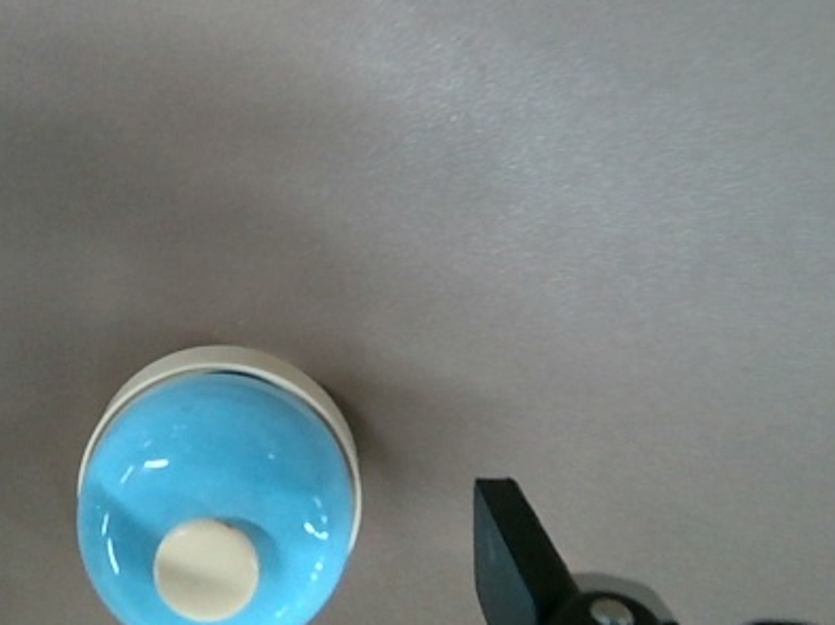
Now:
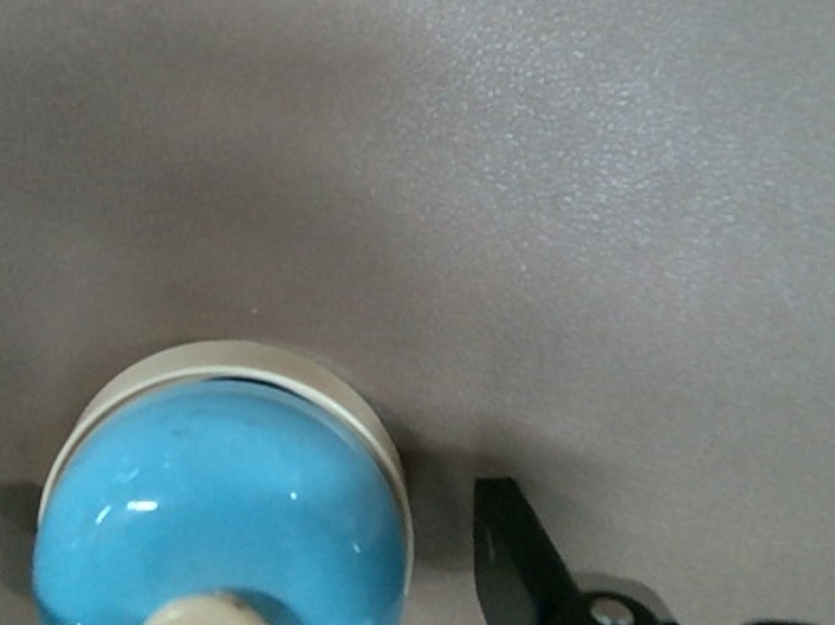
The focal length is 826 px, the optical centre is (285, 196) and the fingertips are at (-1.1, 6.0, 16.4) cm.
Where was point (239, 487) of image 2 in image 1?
[230, 448]
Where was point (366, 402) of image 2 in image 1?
[326, 391]
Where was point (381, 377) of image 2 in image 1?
[338, 372]
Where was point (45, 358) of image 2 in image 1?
[83, 357]
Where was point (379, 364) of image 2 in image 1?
[334, 360]
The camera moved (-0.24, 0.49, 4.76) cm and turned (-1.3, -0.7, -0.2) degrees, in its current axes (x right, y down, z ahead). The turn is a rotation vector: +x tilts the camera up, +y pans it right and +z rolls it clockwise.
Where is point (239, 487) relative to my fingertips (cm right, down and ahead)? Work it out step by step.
Match in image 1: (230, 448)
Lens distortion: small
Without the rotation = (230, 448) rotated by (1.3, 0.7, 0.2) degrees = (240, 427)
Disparity in y = 427 - 487 = -60 px
Pixels from centre = 427 - 196 = 231 px
Depth = (focal length * move down - pixels from centre * move ahead) / disparity = (826 * 0.49 - 231 * 4.76) / (-60) = (404.74 - 1099.56) / (-60) = -694.82 / (-60) = 11.6 cm
Right of the camera = (x - centre x) * depth / focal length = (239 - 285) * 11.6 / 826 = -0.6 cm
Down from the camera = (y - centre y) * depth / focal length = (487 - 196) * 11.6 / 826 = 4.1 cm
From the fingertips = (right, down, depth) - fingertips = (-0.6, 4.1, 11.6) - (-1.1, 6.0, 16.4) = (0.5, -1.9, -4.8) cm
Between the fingers? no
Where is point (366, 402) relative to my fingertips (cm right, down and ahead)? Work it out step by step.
Match in image 1: (326, 391)
Lens distortion: small
Without the rotation = (326, 391) rotated by (1.3, 0.7, 0.2) degrees = (335, 372)
Disparity in x = 335 - 366 = -31 px
Pixels from centre = 335 - 285 = 50 px
Depth = (focal length * move right - pixels from centre * move ahead) / disparity = (826 * (-0.24) - 50 * 4.76) / (-31) = (-198.24 - 238) / (-31) = -436.24 / (-31) = 14.1 cm
Right of the camera = (x - centre x) * depth / focal length = (366 - 285) * 14.1 / 826 = 1.4 cm
Down from the camera = (y - centre y) * depth / focal length = (402 - 196) * 14.1 / 826 = 3.5 cm
From the fingertips = (right, down, depth) - fingertips = (1.4, 3.5, 14.1) - (-1.1, 6.0, 16.4) = (2.5, -2.5, -2.3) cm
Between the fingers? no
